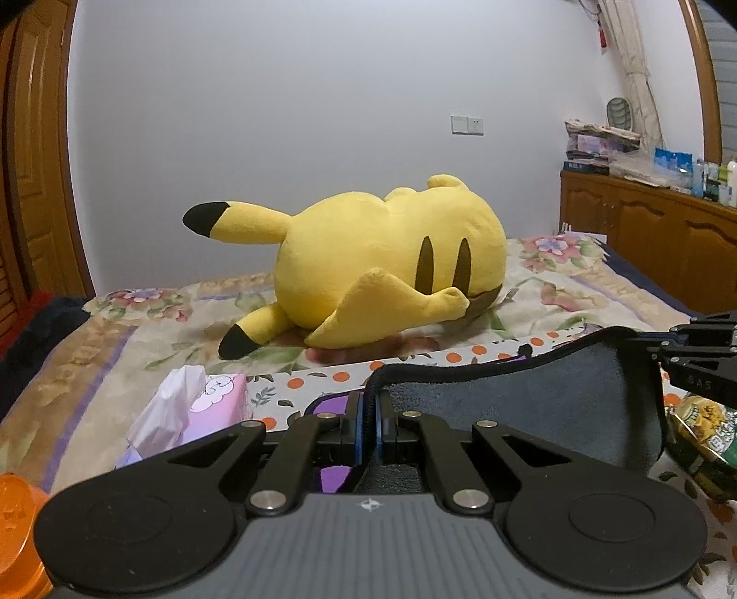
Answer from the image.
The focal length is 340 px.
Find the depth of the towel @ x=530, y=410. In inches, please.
7.7

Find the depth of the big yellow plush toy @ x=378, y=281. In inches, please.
16.1

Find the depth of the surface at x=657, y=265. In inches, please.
42.2

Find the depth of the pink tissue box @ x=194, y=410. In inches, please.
10.6

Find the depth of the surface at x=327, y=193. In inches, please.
57.6

